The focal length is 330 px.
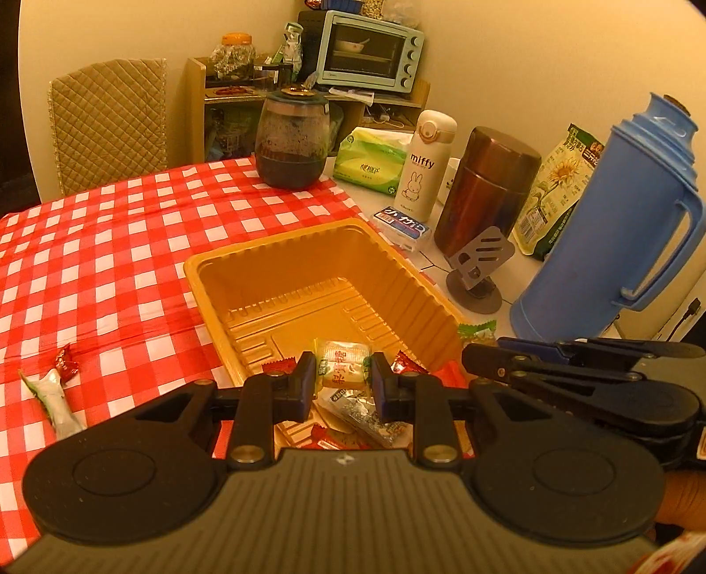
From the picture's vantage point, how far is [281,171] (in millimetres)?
516

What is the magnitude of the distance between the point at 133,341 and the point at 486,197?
46.1cm

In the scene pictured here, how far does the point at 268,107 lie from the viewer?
468 millimetres

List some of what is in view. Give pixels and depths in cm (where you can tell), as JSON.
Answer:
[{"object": "green-white wrapper", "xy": [55, 402]}, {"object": "red sweet", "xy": [65, 361]}, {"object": "pale yellow wrapped candy", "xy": [342, 364], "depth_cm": 14.4}, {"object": "checked tablecloth", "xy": [110, 230], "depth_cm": 38.9}, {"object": "yellow tray", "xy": [282, 269], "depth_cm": 35.3}]

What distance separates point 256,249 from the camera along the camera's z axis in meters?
0.323

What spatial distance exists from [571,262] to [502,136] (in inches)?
8.43

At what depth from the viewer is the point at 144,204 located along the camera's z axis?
0.457 meters

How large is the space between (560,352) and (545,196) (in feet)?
1.586

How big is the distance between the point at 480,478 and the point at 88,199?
647 millimetres

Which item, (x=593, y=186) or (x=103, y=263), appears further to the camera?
(x=103, y=263)

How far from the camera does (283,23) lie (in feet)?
3.392

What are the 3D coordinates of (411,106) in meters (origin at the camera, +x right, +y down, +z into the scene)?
(0.279, -0.722, 1.225)

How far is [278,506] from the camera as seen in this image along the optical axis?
0.150 feet

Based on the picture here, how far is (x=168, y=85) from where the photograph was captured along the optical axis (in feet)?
3.220

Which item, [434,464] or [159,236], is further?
[159,236]

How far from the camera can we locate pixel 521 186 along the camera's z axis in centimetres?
39.1

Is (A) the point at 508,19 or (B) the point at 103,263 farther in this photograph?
(A) the point at 508,19

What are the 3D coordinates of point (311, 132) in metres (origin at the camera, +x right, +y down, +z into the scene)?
(-0.052, -0.233, 0.488)
